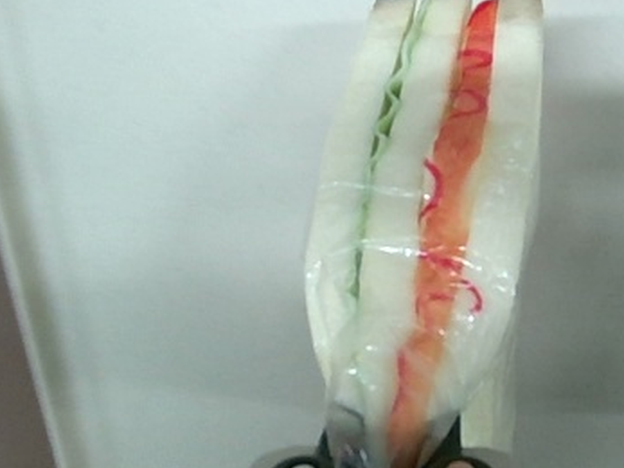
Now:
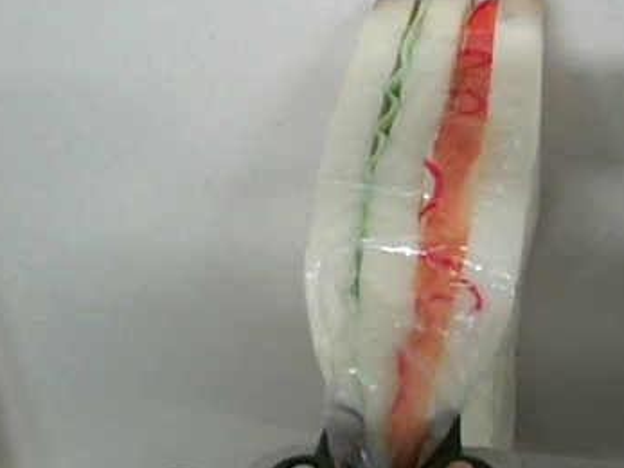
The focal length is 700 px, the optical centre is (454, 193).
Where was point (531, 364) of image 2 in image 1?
[541, 362]
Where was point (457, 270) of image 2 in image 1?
moved
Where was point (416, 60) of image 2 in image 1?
moved
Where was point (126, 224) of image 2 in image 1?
[197, 247]
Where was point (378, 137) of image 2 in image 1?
moved
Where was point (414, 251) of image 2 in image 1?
moved
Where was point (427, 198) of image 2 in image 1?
moved
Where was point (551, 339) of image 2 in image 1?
[558, 340]
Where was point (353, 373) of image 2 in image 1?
moved
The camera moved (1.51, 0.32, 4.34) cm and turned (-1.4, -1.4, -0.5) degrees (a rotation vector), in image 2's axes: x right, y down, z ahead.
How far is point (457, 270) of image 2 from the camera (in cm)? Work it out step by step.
Same point in image 1: it moved, so can't triangulate
Estimated depth: about 14.0 cm
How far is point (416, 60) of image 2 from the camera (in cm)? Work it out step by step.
Same point in image 1: it moved, so can't triangulate
Estimated depth: about 17.6 cm
